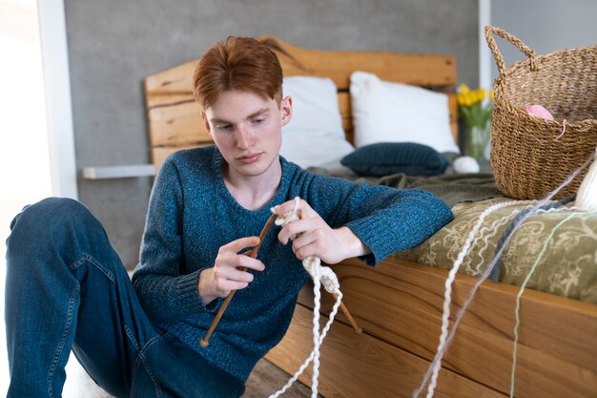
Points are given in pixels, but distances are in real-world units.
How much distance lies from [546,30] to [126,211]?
2680mm

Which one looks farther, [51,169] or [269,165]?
[51,169]

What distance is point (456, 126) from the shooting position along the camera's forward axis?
10.5ft

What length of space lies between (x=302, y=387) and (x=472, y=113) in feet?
7.10

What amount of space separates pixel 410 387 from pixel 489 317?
0.27 meters

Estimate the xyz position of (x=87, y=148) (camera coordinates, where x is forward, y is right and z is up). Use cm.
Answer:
(232, -85, 20)

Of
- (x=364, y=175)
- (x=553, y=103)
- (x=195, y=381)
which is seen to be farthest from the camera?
(x=364, y=175)

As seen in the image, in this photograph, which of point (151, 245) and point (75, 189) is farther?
point (75, 189)

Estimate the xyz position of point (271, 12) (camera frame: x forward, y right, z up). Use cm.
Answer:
(268, -13, 87)

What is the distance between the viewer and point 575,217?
0.87m

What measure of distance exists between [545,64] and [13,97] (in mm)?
1869

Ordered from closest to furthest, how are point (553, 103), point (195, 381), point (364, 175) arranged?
1. point (195, 381)
2. point (553, 103)
3. point (364, 175)

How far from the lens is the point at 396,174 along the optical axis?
5.94 ft

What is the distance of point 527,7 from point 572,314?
3179 mm

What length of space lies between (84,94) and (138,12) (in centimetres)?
41

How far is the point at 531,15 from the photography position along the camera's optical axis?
11.4 feet

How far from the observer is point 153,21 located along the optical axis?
241 centimetres

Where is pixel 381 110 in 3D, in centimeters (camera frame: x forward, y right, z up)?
(264, 38, 41)

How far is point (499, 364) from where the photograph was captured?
0.87 metres

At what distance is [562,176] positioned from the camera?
1.14m

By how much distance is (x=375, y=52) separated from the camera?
117 inches

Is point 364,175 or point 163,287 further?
point 364,175

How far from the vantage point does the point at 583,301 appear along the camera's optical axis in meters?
0.78
